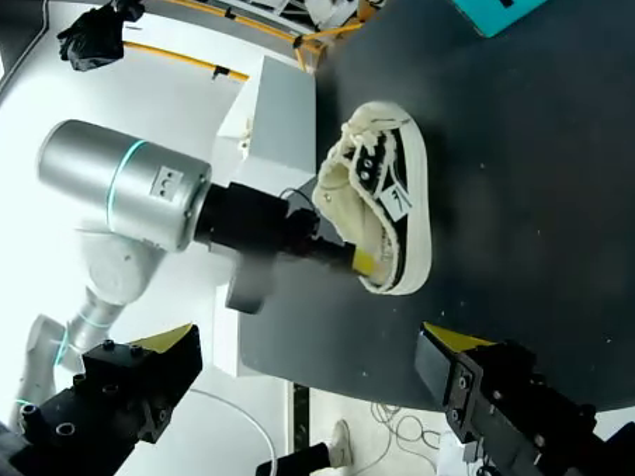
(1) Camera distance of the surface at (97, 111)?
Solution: approximately 131.7 centimetres
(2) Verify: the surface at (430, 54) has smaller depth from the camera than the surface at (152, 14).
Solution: yep
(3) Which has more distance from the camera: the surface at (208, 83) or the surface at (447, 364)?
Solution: the surface at (208, 83)
